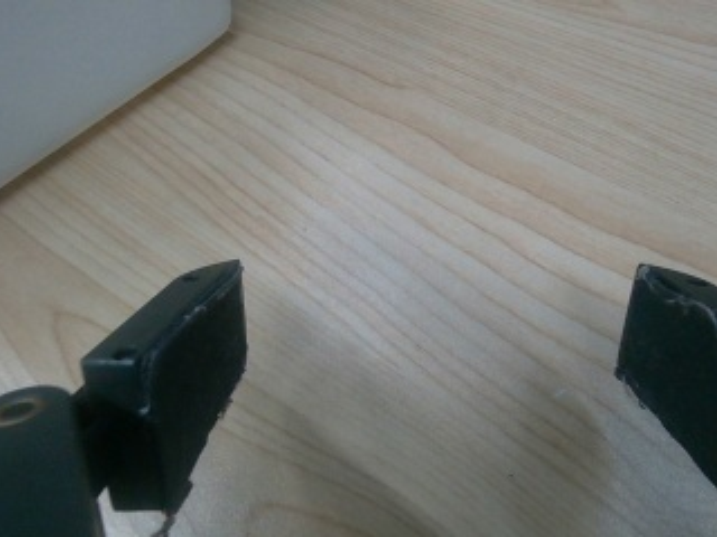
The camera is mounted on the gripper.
Prompt: What distance is pixel (662, 314) from the camera at? (in centimetres) A rough figure will do. Spell it out.
Response: Eight centimetres

Prompt: Pixel (503, 365) is how far from the camera? (in centimetres) A rough figure will do. Spell it out.
Response: Twelve centimetres

Prompt: how far away is pixel (415, 59) from the camera in this shot
(in centimetres) A rough figure will do. Spell it out.
Response: Eighteen centimetres

Prompt: Camera-to-pixel (395, 79) range? (in centimetres) A rough figure will do. Spell it out.
Response: Eighteen centimetres

Prompt: Has pixel (482, 285) got more than 17 centimetres of space between it and the camera? (Y/N)
Response: N

